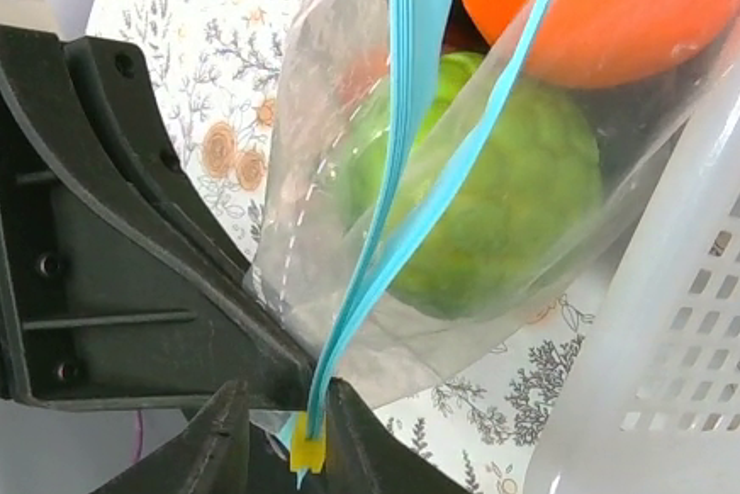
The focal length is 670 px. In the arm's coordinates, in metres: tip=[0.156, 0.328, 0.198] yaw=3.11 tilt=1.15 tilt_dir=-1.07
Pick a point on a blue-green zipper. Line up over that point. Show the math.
Blue-green zipper: at (403, 99)
Where the gripper would land: (392, 386)
Error right in the picture ≈ 0.040 m
Error up in the picture ≈ 0.054 m
Picture right, in the arm's axes = (cos(yaw), sin(yaw)) = (cos(3.11), sin(3.11)) = (-1.000, 0.032)
Picture up, in the arm's axes = (-sin(yaw), cos(yaw)) = (-0.032, -1.000)
Move = error right * picture right + error up * picture up = 0.040 * (-1.000, 0.032) + 0.054 * (-0.032, -1.000) = (-0.042, -0.053) m
Goal = tip + move = (0.156, 0.328) + (-0.042, -0.053) = (0.114, 0.275) m
Distance to move = sqrt((-0.042)^2 + (-0.053)^2) = 0.068 m
Already lined up (within 0.02 m)? 0.068 >= 0.02, so no
